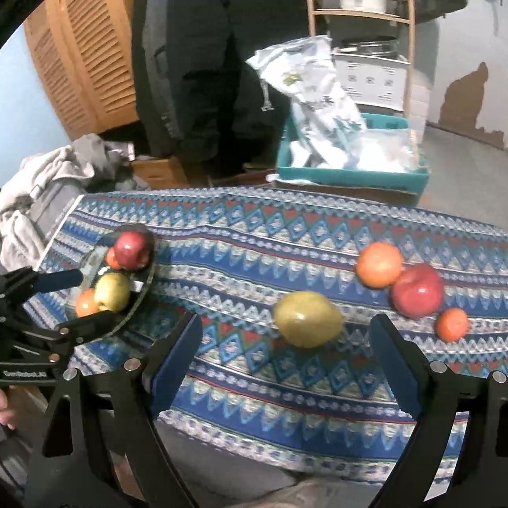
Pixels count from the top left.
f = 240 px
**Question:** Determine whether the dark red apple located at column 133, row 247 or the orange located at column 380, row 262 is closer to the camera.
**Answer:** The orange is closer.

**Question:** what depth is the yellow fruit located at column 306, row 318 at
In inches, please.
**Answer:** Somewhere near 9.9 in.

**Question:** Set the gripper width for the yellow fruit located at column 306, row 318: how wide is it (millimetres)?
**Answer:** Approximately 67 mm.

